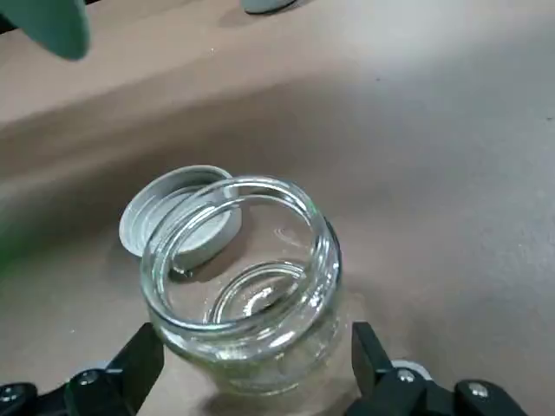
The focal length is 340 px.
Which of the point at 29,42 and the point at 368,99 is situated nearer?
the point at 368,99

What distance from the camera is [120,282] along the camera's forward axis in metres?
0.224

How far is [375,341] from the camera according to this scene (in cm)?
12.0

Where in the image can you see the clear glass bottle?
(269,364)

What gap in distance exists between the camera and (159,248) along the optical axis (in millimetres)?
168

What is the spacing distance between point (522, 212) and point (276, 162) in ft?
0.549

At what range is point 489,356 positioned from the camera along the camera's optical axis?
0.145 meters

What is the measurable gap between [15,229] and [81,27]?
0.594 feet

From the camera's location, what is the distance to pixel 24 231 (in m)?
0.286

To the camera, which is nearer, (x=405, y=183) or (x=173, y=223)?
(x=173, y=223)

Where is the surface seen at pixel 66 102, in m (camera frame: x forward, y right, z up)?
(0.475, -0.303, 0.153)

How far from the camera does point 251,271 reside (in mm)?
203

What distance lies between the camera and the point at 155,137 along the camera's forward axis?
346 mm

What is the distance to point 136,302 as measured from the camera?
0.209 m

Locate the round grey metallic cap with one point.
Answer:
(143, 217)

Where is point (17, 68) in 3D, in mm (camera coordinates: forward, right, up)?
(668, -522, 282)

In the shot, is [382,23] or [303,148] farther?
[382,23]

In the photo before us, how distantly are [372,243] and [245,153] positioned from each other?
14.1cm

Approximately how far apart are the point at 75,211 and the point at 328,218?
0.220 metres
